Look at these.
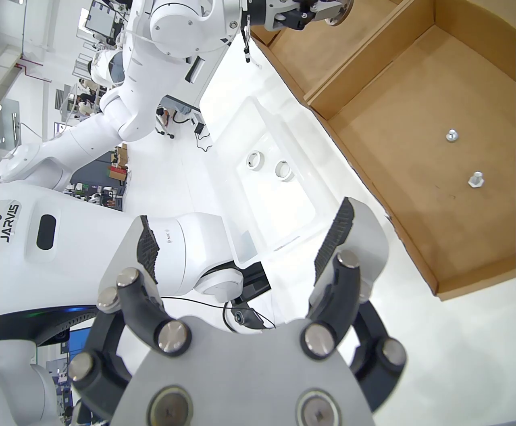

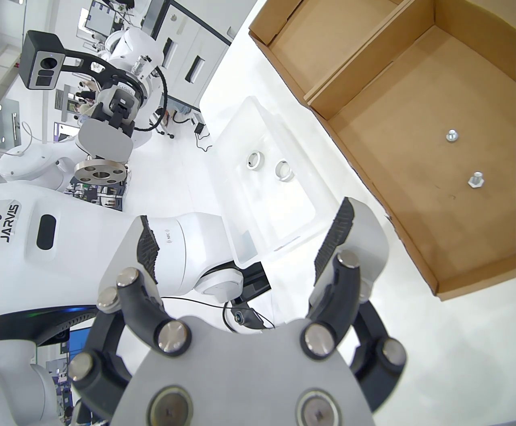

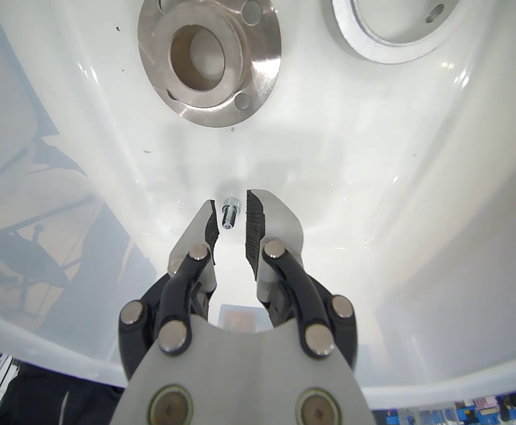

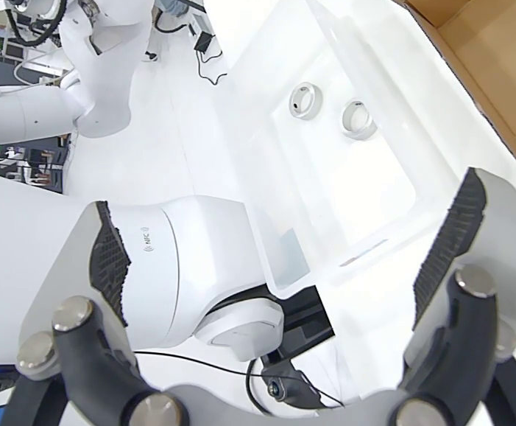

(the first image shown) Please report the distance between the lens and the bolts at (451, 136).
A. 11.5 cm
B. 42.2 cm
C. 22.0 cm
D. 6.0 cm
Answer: C.
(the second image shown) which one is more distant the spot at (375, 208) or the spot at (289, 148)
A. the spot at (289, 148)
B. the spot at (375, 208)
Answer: A.
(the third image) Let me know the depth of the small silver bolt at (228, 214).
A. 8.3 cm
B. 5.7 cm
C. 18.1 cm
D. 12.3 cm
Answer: D.
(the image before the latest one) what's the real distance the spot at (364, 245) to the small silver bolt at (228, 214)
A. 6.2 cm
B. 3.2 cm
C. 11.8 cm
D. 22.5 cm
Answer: C.
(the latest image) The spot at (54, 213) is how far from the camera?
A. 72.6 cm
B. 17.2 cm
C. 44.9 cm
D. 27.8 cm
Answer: C.
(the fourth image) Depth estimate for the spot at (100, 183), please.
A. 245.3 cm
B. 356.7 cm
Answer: B.
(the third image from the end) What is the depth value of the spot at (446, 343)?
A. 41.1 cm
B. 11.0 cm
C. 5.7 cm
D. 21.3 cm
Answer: D.
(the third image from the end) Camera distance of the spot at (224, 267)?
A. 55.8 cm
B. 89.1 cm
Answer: A.
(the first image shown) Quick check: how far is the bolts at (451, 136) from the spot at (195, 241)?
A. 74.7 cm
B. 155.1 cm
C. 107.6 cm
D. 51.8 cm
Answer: D.
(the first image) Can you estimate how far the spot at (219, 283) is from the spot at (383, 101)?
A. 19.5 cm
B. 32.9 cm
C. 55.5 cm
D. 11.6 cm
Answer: C.
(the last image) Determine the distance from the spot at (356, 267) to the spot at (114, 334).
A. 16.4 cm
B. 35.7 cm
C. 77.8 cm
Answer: B.
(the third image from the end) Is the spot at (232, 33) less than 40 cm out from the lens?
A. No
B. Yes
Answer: A.
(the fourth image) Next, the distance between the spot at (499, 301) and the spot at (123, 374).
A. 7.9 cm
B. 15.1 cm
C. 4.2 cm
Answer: A.
